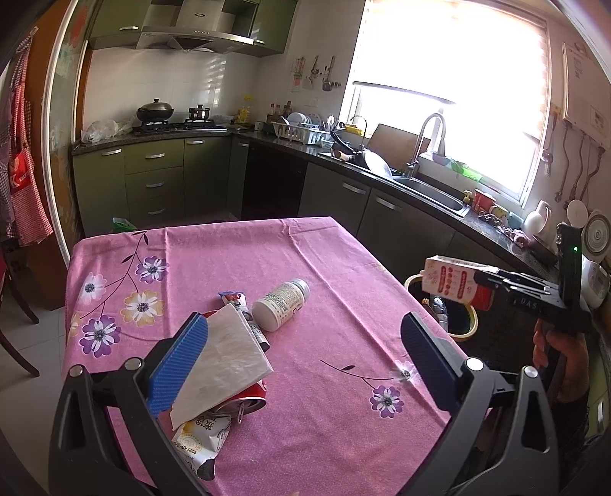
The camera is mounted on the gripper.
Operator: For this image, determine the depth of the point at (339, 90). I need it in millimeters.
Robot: 1520 mm.
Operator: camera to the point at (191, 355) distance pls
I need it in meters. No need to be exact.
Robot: 0.09 m.
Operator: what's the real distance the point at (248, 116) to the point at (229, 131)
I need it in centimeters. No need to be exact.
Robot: 56 cm.
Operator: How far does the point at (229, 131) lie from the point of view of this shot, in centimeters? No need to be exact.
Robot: 167 cm.
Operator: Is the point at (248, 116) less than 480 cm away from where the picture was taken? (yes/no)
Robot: Yes.
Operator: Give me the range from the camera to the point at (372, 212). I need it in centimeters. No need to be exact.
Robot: 101 cm.
